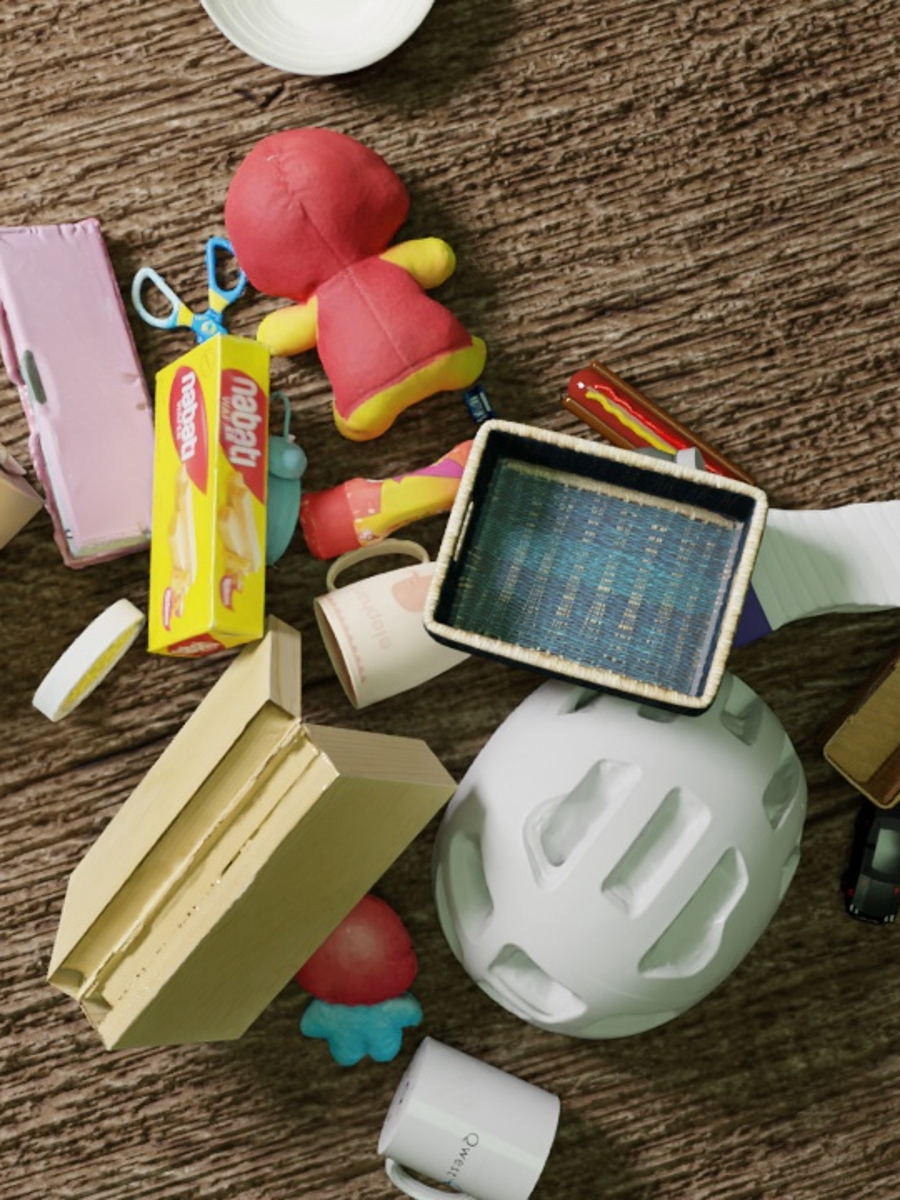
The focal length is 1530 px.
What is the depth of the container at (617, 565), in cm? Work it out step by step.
Endpoints: (447, 524), (744, 607)
Real span: about 19.5 cm
Span in pixels = sqrt((744 - 447)^2 + (607 - 524)^2) = 308 px
Distance = focal length * real span / span in pixels = 1530 * 19.5 / 308 = 96.9 cm
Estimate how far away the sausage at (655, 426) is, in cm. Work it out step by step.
Endpoints: (590, 362), (752, 483)
Real span: about 14.2 cm
Span in pixels = sqrt((752 - 590)^2 + (483 - 362)^2) = 202 px
Distance = focal length * real span / span in pixels = 1530 * 14.2 / 202 = 107.6 cm
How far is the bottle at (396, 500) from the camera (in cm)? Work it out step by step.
Endpoints: (299, 521), (466, 463)
Real span: about 12.1 cm
Span in pixels = sqrt((466 - 299)^2 + (521 - 463)^2) = 177 px
Distance = focal length * real span / span in pixels = 1530 * 12.1 / 177 = 104.6 cm
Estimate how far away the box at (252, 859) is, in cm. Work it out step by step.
Endpoints: (378, 733), (103, 1046)
Real span: about 26.5 cm
Span in pixels = sqrt((378 - 103)^2 + (1046 - 733)^2) = 417 px
Distance = focal length * real span / span in pixels = 1530 * 26.5 / 417 = 97.2 cm
